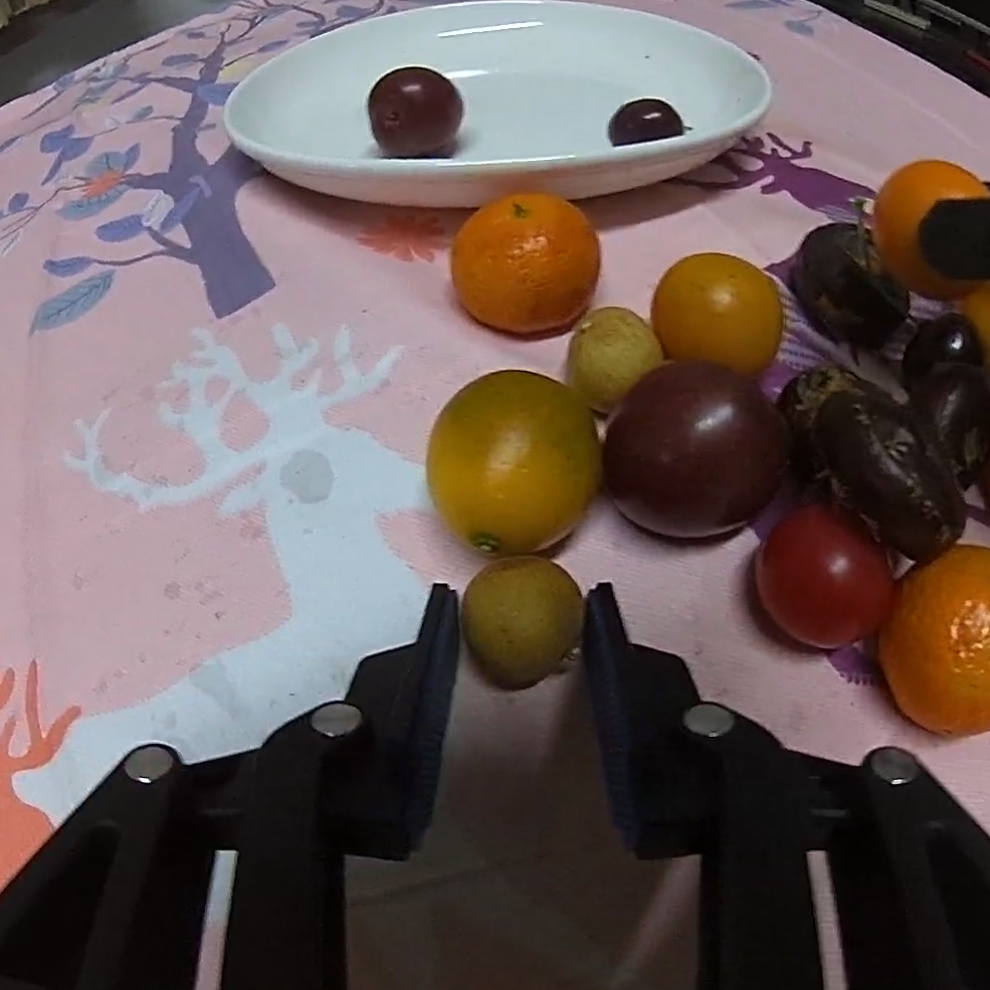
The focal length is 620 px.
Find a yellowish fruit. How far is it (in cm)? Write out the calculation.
Position in the image: (514, 450)
Opposite edges: (513, 369), (513, 554)
Size in pixels = 554 - 369 = 185 px
Physical size ≈ 3.8 cm
Depth = focal length * physical size / size in pixels = 620 * 3.8 / 185 = 12.7 cm
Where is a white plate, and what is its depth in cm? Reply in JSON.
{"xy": [541, 74], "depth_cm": 29.7}
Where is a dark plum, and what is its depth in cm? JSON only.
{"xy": [413, 106], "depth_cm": 20.8}
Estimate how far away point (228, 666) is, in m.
0.121
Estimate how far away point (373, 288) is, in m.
0.189
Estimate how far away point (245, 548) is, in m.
0.139
